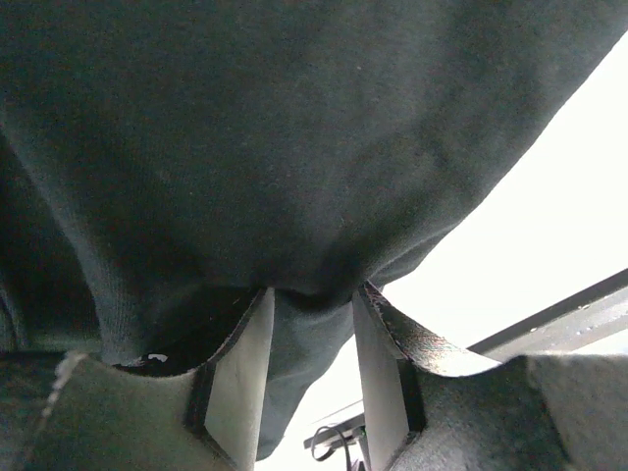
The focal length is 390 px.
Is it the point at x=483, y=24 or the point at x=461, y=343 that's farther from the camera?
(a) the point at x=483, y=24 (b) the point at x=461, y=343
b
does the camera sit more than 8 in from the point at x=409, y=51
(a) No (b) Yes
a
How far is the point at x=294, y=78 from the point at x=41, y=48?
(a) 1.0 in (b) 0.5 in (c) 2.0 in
c
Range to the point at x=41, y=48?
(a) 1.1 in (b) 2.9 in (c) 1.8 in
b
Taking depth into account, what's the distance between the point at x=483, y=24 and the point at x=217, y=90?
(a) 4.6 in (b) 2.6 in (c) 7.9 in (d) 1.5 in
b
